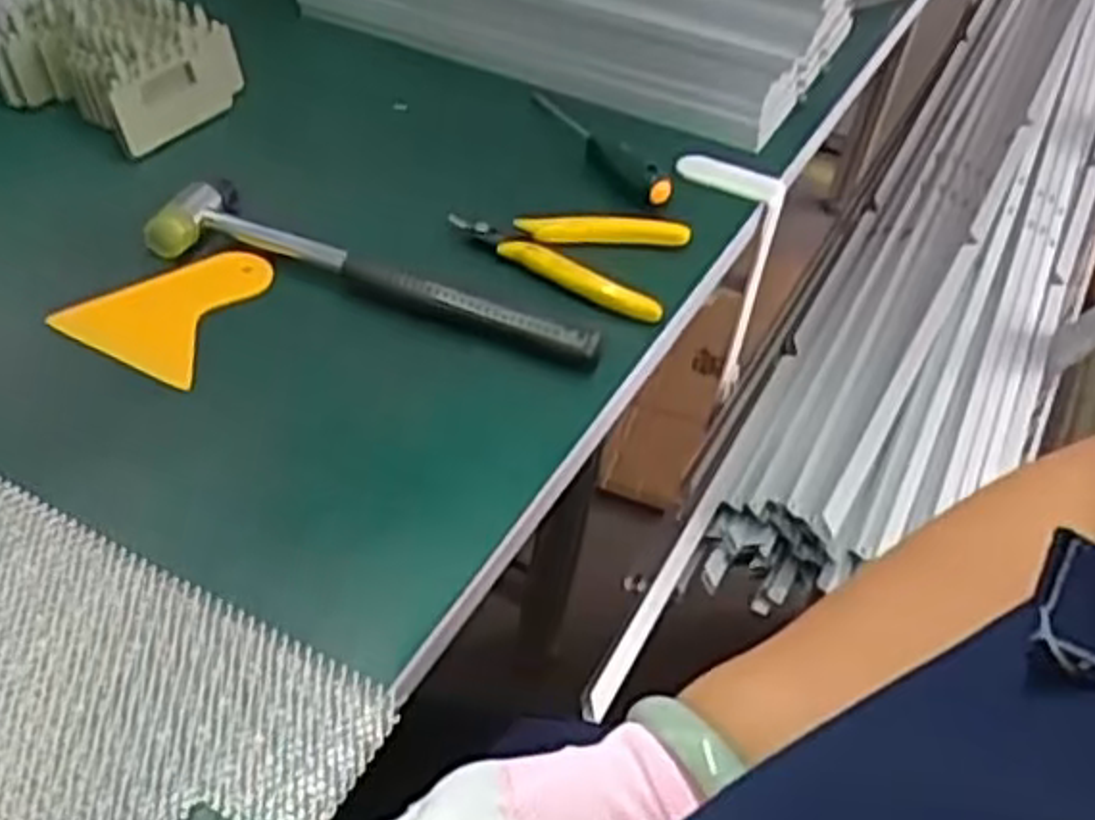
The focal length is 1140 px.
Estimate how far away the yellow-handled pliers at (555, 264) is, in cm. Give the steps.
Opposite edges: (454, 215), (662, 322)
Real size parallel to the image plane ≈ 12.5 cm
Size in pixels = √((662 - 454)² + (322 - 215)²) = 234 px
Distance = focal length × real size / size in pixels = 1140 × 12.5 / 234 = 60.9 cm
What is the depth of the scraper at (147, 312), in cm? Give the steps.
Opposite edges: (66, 337), (271, 263)
Real size parallel to the image plane ≈ 10.9 cm
Size in pixels = √((271 - 66)² + (337 - 263)²) = 218 px
Distance = focal length × real size / size in pixels = 1140 × 10.9 / 218 = 57.0 cm
